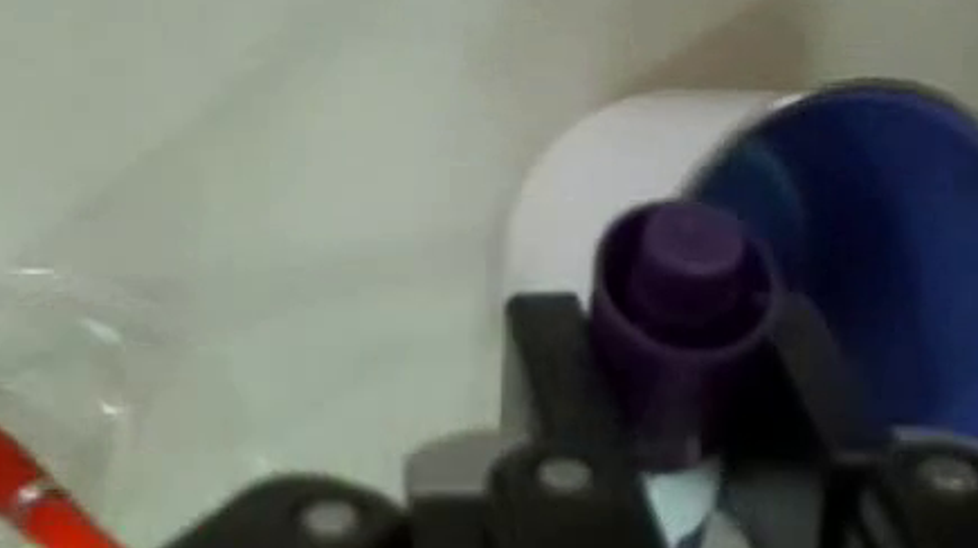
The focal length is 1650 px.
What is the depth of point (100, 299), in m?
0.37
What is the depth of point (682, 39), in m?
0.41
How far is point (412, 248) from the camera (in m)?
0.39
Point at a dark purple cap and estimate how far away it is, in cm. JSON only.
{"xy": [686, 302], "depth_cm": 15.1}
